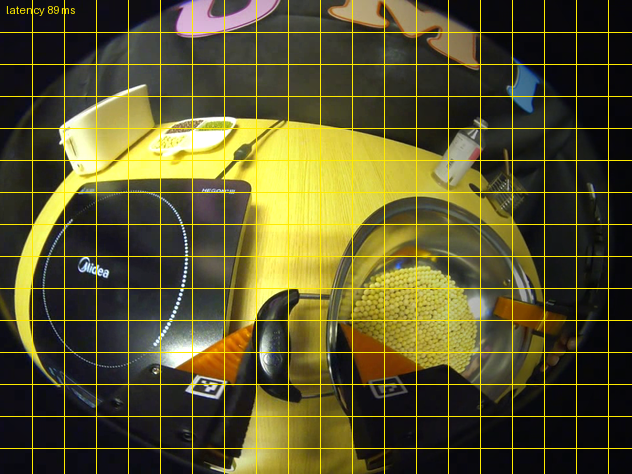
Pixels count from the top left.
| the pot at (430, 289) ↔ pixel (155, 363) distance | 0.26 meters |
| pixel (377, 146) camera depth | 0.38 meters |
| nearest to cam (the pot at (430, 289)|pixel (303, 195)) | the pot at (430, 289) |
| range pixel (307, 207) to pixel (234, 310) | 0.15 meters |
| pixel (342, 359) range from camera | 0.10 meters |
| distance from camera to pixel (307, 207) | 0.24 meters |
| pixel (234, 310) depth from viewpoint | 0.16 meters |
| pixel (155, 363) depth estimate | 0.08 meters |
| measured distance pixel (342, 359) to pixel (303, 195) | 0.21 meters |
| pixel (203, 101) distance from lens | 0.33 meters |
